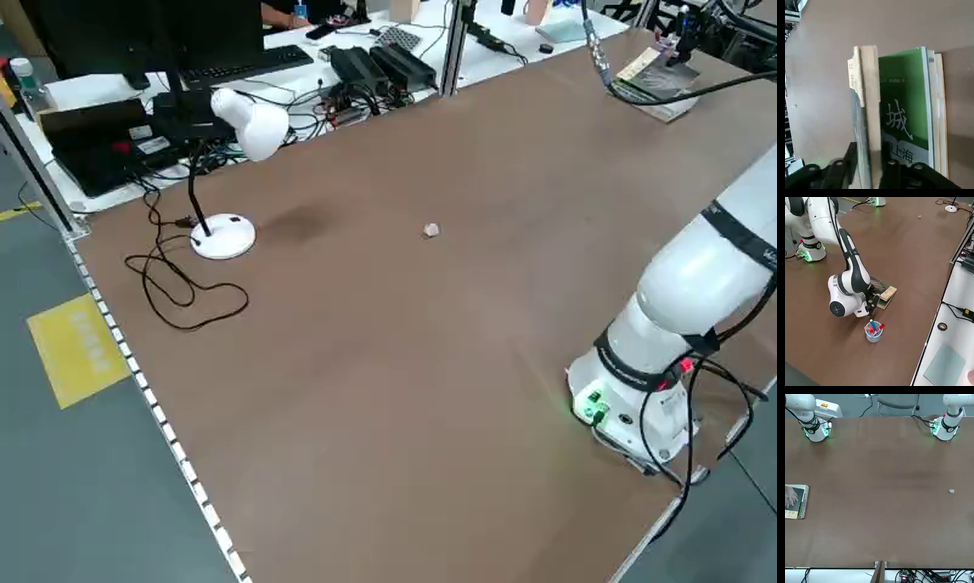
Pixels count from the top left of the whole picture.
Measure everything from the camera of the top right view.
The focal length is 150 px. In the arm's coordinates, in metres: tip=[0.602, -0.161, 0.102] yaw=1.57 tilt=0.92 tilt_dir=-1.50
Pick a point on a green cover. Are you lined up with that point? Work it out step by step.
Green cover: at (903, 99)
Where the gripper would land, going straight down: (908, 133)
Gap right in the picture ≈ -0.008 m
Gap up in the picture ≈ 0.044 m
Picture right, in the arm's axes = (cos(yaw), sin(yaw)) = (cos(1.57), sin(1.57)) = (0.001, 1.000)
Picture up, in the arm's axes = (-sin(yaw), cos(yaw)) = (-1.000, 0.001)
Move = gap right * picture right + gap up * picture up = -0.008 * (0.001, 1.000) + 0.044 * (-1.000, 0.001) = (-0.044, -0.008) m
Goal = tip + move = (0.602, -0.161) + (-0.044, -0.008) = (0.558, -0.169) m
Length of the move = sqrt((-0.044)^2 + (-0.008)^2) = 0.045 m
Lined up (within 0.02 m)? 0.045 >= 0.02, so no
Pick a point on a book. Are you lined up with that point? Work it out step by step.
Book: at (865, 99)
Where the gripper would land, going straight down: (908, 133)
Gap right in the picture ≈ 0.015 m (measured in the arm's xy plane; from this camera angle, the point appears left of the landing spot)
Gap up in the picture ≈ 0.056 m
Picture right, in the arm's axes = (cos(yaw), sin(yaw)) = (cos(1.57), sin(1.57)) = (0.001, 1.000)
Picture up, in the arm's axes = (-sin(yaw), cos(yaw)) = (-1.000, 0.001)
Move = gap right * picture right + gap up * picture up = 0.015 * (0.001, 1.000) + 0.056 * (-1.000, 0.001) = (-0.056, 0.015) m
Goal = tip + move = (0.602, -0.161) + (-0.056, 0.015) = (0.546, -0.146) m
Length of the move = sqrt((-0.056)^2 + 0.015^2) = 0.058 m
Lined up (within 0.02 m)? 0.058 >= 0.02, so no
